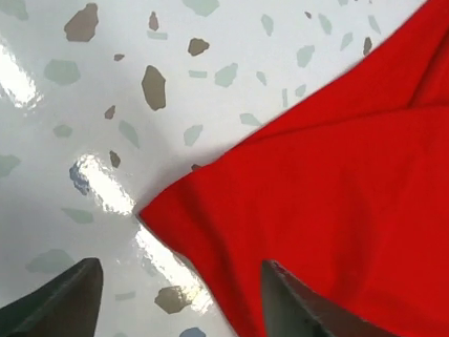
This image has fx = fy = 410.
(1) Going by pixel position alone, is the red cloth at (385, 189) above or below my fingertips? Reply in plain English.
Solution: In the image, the red cloth at (385, 189) is above the fingertips.
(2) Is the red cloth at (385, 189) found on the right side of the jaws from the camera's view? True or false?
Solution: true
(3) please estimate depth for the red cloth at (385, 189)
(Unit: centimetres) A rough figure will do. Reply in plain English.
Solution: From the lens, the red cloth at (385, 189) is about 28 cm away.
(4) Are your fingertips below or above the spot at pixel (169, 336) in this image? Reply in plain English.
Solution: In the image, the fingertips are above the spot at pixel (169, 336).
